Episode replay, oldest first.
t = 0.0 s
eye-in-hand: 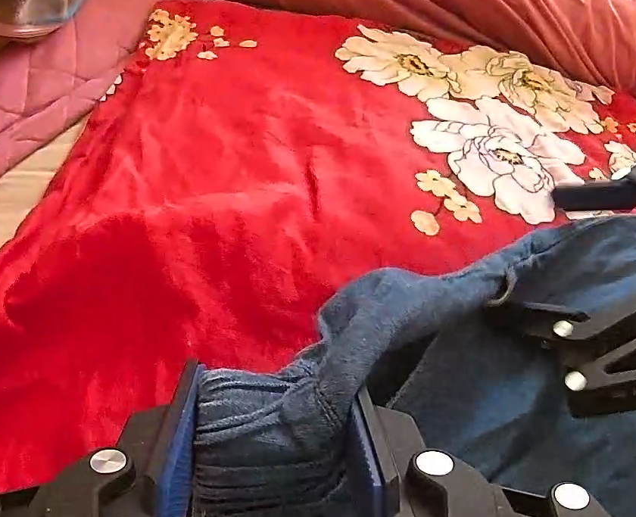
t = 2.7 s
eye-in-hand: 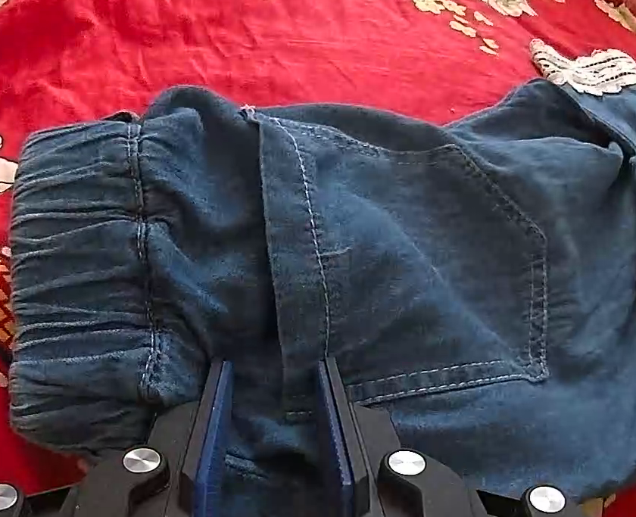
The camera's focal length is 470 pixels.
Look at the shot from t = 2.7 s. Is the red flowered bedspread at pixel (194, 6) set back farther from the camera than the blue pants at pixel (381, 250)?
yes
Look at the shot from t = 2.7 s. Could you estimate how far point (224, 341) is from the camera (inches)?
4.3 inches
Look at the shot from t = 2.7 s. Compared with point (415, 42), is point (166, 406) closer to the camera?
yes
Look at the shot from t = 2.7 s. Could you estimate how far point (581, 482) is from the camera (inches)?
4.8 inches
